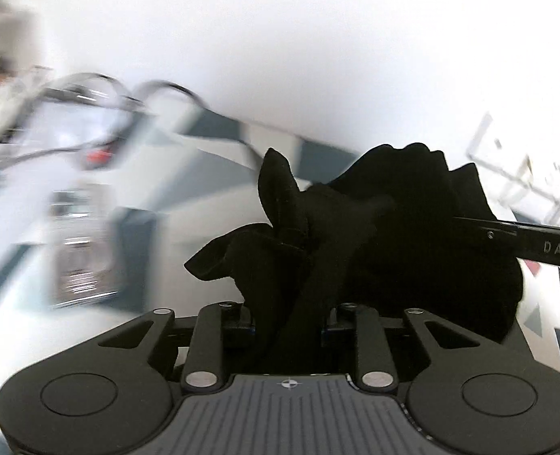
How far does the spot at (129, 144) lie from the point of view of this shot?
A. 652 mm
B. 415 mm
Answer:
B. 415 mm
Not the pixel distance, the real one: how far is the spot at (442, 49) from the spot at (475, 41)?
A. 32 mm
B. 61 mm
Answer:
B. 61 mm
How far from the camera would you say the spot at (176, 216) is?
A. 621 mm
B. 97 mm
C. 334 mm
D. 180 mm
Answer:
C. 334 mm
